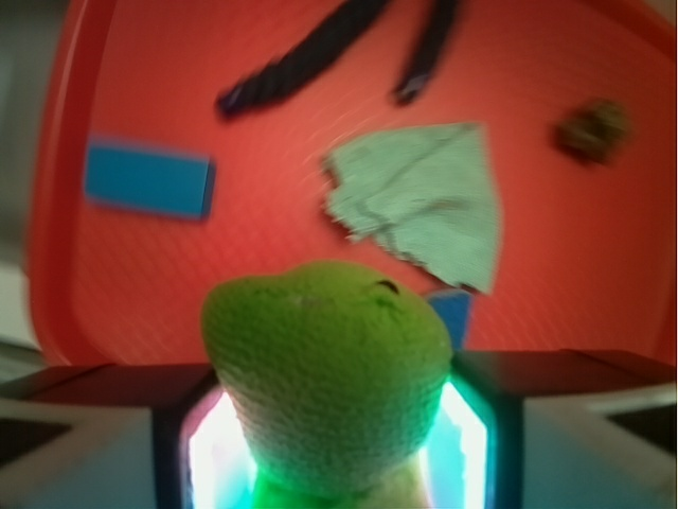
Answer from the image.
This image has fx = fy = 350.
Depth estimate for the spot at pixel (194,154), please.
0.185 m.

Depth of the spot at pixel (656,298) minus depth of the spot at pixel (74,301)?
0.031 m.

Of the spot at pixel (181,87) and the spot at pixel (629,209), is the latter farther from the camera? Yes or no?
Yes.

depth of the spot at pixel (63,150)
0.168 m.

